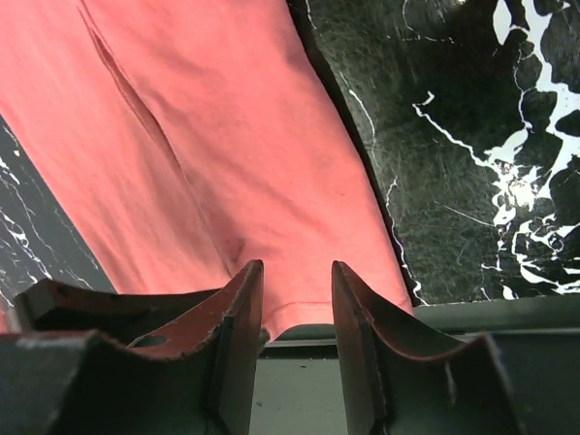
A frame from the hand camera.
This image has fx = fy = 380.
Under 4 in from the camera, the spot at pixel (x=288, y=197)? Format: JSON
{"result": false}
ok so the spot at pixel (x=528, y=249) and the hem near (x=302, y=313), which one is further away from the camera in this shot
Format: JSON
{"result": "hem near (x=302, y=313)"}
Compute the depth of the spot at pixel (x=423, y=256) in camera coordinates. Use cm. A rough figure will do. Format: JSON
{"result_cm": 22}
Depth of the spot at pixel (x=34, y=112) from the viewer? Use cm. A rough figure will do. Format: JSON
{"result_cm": 28}
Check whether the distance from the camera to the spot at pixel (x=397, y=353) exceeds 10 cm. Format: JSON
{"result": false}
